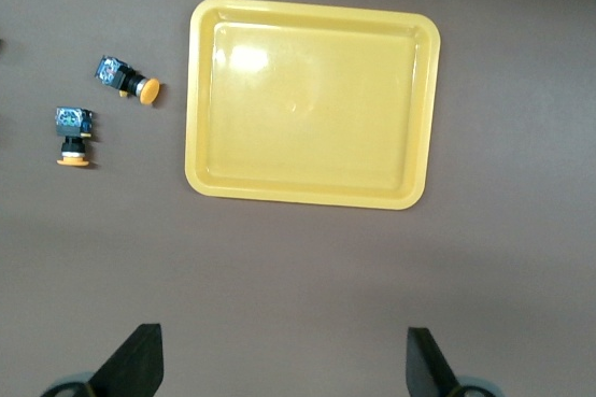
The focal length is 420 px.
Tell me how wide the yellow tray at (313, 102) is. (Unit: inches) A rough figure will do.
around 13 inches
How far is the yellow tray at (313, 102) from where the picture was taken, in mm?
around 590 millimetres
